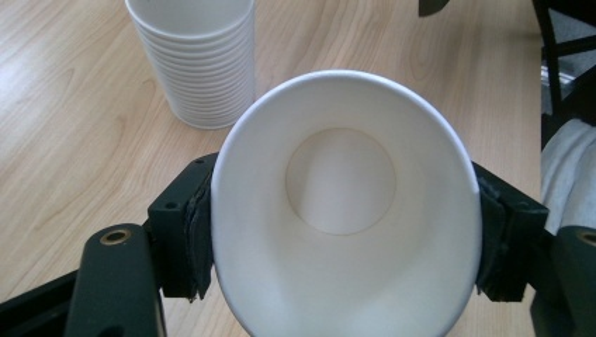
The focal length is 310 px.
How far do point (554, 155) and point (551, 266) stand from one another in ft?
0.955

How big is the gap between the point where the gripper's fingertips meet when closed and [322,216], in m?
0.028

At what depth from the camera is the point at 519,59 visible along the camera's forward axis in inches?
12.78

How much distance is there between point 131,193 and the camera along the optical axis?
0.716ft

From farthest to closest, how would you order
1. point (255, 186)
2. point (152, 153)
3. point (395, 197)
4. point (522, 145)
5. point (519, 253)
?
point (522, 145) → point (152, 153) → point (395, 197) → point (255, 186) → point (519, 253)

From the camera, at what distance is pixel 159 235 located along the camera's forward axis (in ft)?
0.228

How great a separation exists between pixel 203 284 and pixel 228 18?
0.141 m

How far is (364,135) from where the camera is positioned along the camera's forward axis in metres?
0.119

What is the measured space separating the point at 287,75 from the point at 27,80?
21.4 centimetres

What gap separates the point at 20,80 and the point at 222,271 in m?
0.282

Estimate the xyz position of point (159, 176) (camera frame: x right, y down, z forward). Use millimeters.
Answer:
(-102, 6, 226)

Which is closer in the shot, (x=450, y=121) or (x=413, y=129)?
(x=413, y=129)

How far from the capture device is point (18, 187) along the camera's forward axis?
0.211 m

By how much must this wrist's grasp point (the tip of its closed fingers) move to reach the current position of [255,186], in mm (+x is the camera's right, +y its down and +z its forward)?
(-24, -1, -13)

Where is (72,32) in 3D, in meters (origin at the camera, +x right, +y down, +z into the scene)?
(-0.202, -0.122, 0.272)

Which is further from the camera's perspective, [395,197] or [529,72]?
[529,72]

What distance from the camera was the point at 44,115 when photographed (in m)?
0.236

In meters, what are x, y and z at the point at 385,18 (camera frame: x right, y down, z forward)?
(0.096, -0.160, 0.325)

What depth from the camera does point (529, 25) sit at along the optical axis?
0.350 metres

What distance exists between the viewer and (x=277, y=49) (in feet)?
0.948

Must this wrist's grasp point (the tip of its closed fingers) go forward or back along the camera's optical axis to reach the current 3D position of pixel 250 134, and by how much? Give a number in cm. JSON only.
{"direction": "back", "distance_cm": 2.9}

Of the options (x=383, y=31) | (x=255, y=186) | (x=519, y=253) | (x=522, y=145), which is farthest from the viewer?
(x=383, y=31)

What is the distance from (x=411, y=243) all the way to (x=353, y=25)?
0.910ft

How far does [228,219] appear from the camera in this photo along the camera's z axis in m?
0.086

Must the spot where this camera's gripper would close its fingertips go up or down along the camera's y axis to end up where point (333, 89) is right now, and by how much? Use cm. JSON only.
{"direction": "up", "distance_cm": 2.8}

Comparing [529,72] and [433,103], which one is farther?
[529,72]

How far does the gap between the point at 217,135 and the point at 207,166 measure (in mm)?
163
